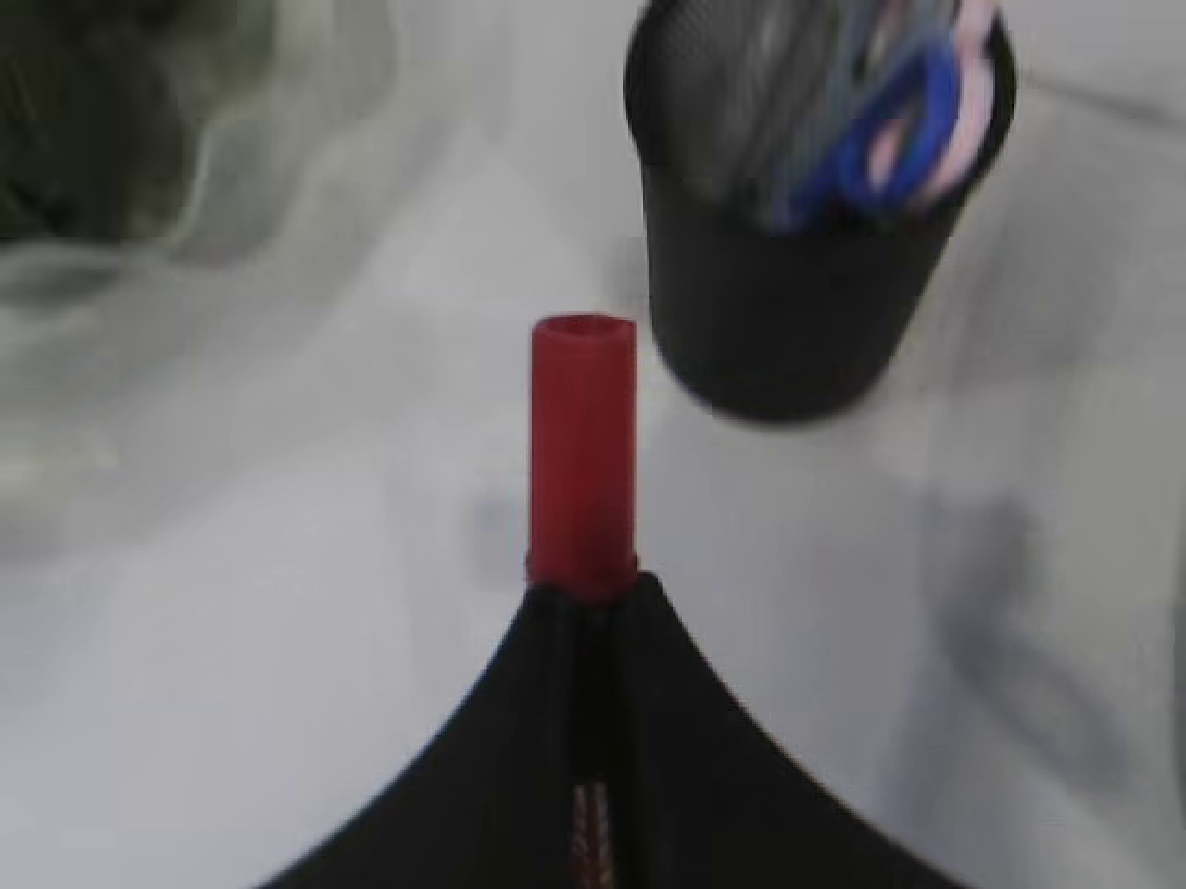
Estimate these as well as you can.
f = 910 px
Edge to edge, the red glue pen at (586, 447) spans 1.2 centimeters.
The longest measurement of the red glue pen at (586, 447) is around 3.3 centimeters.
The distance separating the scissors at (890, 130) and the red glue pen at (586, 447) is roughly 13.5 centimeters.
